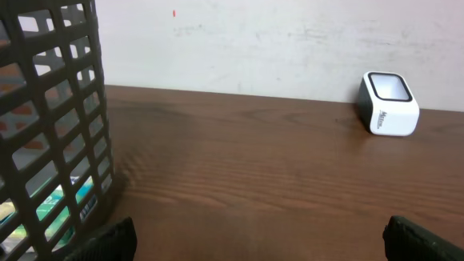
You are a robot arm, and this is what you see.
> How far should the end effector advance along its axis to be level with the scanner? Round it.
37 centimeters
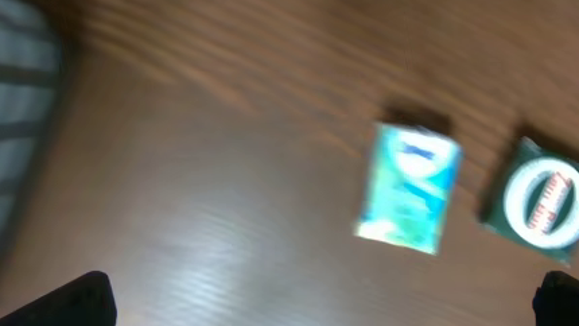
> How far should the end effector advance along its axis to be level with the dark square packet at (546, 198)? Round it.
17 centimeters
